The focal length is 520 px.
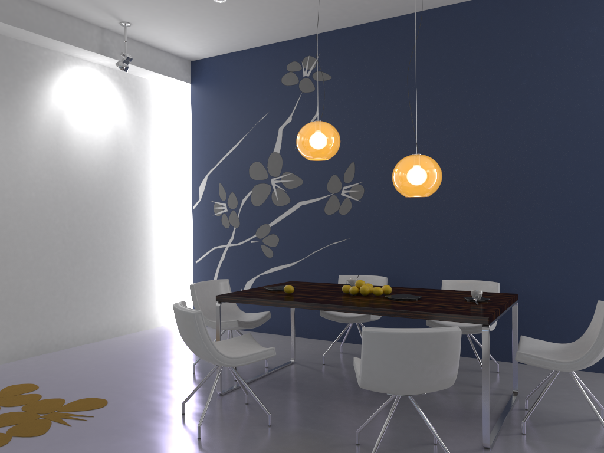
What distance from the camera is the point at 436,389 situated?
2.77m

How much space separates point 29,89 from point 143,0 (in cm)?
149

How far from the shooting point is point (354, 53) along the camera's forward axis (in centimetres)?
574

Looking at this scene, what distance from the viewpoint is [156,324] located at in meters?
6.79

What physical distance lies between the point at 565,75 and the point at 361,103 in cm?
198

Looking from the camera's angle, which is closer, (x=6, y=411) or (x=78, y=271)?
(x=6, y=411)

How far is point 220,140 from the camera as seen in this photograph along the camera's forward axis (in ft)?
22.0

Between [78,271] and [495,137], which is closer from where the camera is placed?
[495,137]

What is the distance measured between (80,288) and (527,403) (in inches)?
182

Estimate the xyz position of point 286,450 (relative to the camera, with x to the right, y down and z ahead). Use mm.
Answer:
(-89, 1322, 3089)

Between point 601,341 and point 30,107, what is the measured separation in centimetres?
540

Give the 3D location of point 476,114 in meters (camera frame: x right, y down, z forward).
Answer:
(1.70, -1.09, 5.09)

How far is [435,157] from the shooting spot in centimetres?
530

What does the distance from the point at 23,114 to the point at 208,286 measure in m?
2.59

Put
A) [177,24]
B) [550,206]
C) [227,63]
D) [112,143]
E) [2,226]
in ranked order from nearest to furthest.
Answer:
1. [550,206]
2. [2,226]
3. [177,24]
4. [112,143]
5. [227,63]

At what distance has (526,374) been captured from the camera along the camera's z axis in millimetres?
4576

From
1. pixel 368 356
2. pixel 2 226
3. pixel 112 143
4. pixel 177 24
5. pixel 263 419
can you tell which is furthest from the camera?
pixel 112 143

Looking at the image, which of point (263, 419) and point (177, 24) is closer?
point (263, 419)

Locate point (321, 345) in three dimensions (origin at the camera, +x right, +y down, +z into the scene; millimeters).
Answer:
(209, 1302, 5702)

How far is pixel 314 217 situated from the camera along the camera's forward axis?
19.7 ft

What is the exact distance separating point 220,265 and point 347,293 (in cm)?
298

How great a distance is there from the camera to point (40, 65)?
5.42 meters

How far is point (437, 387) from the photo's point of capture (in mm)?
2754
